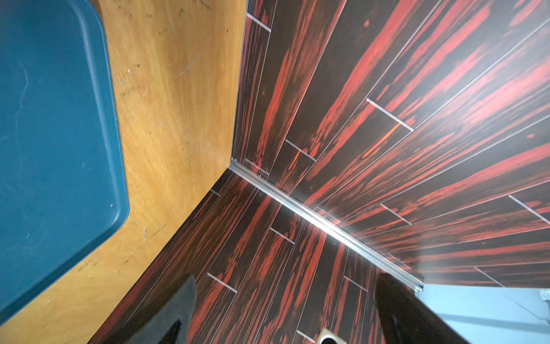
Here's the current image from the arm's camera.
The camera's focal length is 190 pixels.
### In this photo, does pixel [96, 155] lie less than 0.49 meters from the point the shot was taken from?
Yes.

### Pick the farther one: pixel [350, 233] or pixel [381, 109].
Pixel [350, 233].

### Which has the lower depth value, pixel [445, 216] or pixel [186, 264]?
Pixel [445, 216].

### I'd like the distance from the camera to pixel [115, 133]. (in m)
0.223 meters.

### Say how far pixel [350, 233] is from pixel [96, 155]. (in m)
0.788 meters.

### Can you tell how far pixel [406, 244] is from the camera (m)?
0.668 meters.

